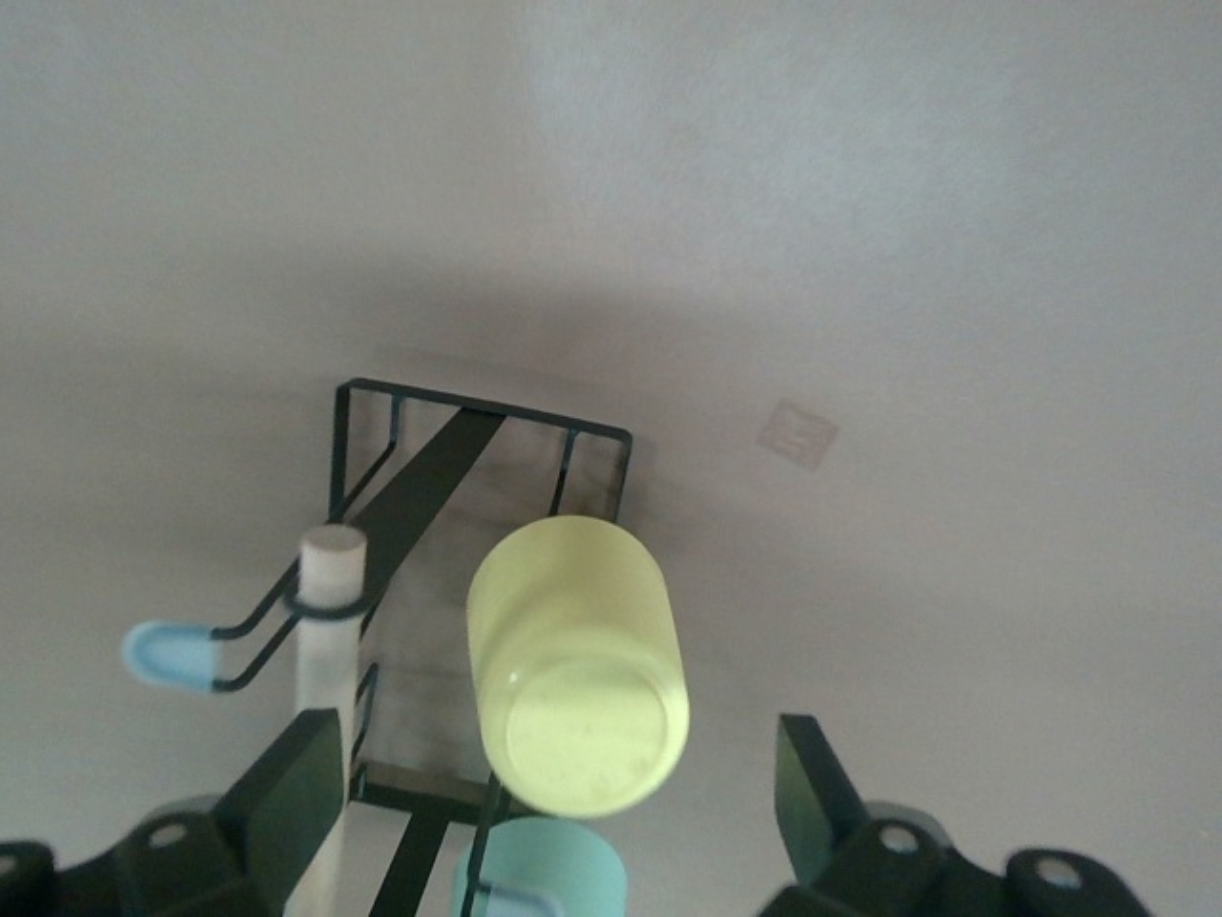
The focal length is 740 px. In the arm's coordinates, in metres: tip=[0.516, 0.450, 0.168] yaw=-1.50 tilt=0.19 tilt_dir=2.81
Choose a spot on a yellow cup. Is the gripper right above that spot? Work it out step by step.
Yellow cup: pixel (575, 667)
Going straight down, the gripper lands at: (587, 626)
Gap right in the image ≈ -0.003 m
Gap up in the image ≈ -0.009 m
Image right, in the arm's axes = (cos(yaw), sin(yaw)) = (cos(-1.50), sin(-1.50)) = (0.071, -0.997)
Image up, in the arm's axes = (-sin(yaw), cos(yaw)) = (0.997, 0.071)
Move = gap right · image right + gap up · image up = -0.003 · (0.071, -0.997) + (-0.009) · (0.997, 0.071) = (-0.009, 0.002) m
New position = tip + move = (0.516, 0.450) + (-0.009, 0.002) = (0.507, 0.452) m
Length of the move = √((-0.009)² + 0.002²) = 0.009 m
Lined up (within 0.02 m)? 0.009 < 0.02, so yes
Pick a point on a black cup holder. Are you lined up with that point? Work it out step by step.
Black cup holder: pixel (432, 490)
Going straight down, the gripper lands at: (587, 626)
Gap right in the image ≈ -0.053 m
Gap up in the image ≈ 0.027 m
Image right, in the arm's axes = (cos(yaw), sin(yaw)) = (cos(-1.50), sin(-1.50)) = (0.071, -0.997)
Image up, in the arm's axes = (-sin(yaw), cos(yaw)) = (0.997, 0.071)
Move = gap right · image right + gap up · image up = -0.053 · (0.071, -0.997) + 0.027 · (0.997, 0.071) = (0.023, 0.055) m
New position = tip + move = (0.516, 0.450) + (0.023, 0.055) = (0.539, 0.505) m
Length of the move = √(0.023² + 0.055²) = 0.060 m
Lined up (within 0.02 m)? 0.060 ≥ 0.02, so no
